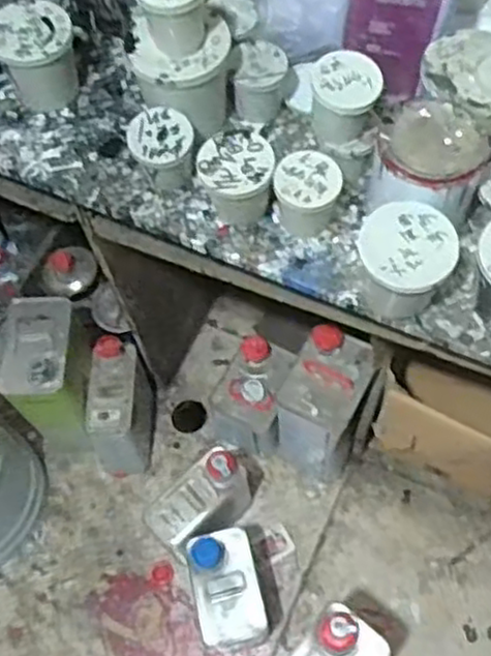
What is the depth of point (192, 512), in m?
1.242
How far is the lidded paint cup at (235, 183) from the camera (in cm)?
80.9
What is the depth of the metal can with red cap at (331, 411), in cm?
130.4
